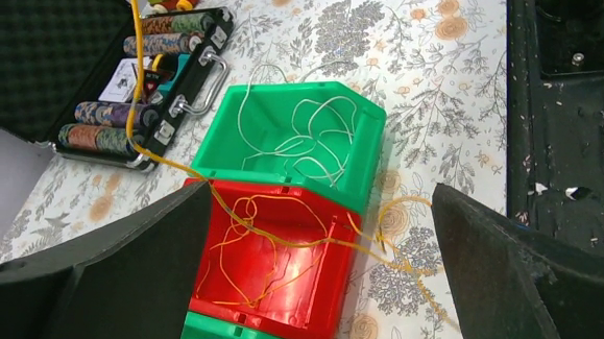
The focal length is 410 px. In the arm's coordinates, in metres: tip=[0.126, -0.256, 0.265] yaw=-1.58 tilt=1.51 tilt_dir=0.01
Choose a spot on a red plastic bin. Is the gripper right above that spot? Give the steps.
Red plastic bin: at (320, 291)
Going straight down, the gripper lands at: (429, 330)
Gap right in the image ≈ -0.081 m
Gap up in the image ≈ 0.029 m
Image right, in the arm's axes = (cos(yaw), sin(yaw)) = (cos(-1.58), sin(-1.58)) = (-0.009, -1.000)
Image up, in the arm's axes = (-sin(yaw), cos(yaw)) = (1.000, -0.009)
Move = gap right × image right + gap up × image up = -0.081 × (-0.009, -1.000) + 0.029 × (1.000, -0.009) = (0.030, 0.081) m
Target = tip + move = (0.126, -0.256) + (0.030, 0.081) = (0.156, -0.175) m
Length of the move = √(0.030² + 0.081²) = 0.086 m
Lined up (within 0.02 m)? 0.086 ≥ 0.02, so no
